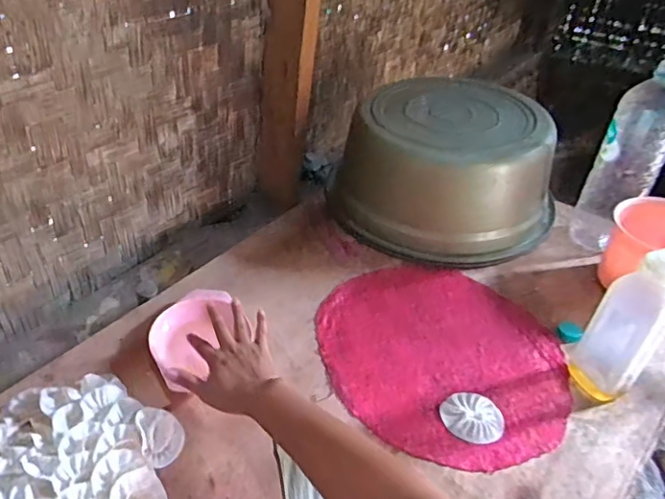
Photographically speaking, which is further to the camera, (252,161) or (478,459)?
(252,161)

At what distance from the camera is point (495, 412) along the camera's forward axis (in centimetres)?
75.8

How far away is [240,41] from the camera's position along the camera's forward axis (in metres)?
0.99

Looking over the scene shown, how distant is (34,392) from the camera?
67.9cm

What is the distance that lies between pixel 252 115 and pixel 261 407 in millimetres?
692

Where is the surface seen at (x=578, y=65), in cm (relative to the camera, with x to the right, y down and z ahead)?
(84.6, -65.4, 208.9)

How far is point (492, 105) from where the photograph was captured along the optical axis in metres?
1.03

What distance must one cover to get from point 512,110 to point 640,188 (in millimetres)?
234

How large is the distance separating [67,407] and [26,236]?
12.51 inches

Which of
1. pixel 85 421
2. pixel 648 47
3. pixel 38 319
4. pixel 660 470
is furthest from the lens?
pixel 648 47

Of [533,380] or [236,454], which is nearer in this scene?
[236,454]

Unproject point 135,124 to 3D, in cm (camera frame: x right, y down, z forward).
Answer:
(-34.3, -21.7, 89.5)

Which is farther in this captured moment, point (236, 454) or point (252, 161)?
point (252, 161)

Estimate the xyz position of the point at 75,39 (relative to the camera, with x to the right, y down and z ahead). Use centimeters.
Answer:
(-37.3, -30.4, 72.9)

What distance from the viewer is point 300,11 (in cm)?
94.9

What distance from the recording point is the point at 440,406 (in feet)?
2.48

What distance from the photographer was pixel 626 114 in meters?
0.94

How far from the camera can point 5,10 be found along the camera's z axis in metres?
0.63

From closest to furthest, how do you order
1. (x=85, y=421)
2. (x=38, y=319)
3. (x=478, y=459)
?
(x=85, y=421)
(x=478, y=459)
(x=38, y=319)

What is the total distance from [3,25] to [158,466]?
592 mm

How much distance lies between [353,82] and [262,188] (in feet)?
1.24

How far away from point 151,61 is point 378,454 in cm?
69.8

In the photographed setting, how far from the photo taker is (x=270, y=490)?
0.64 meters
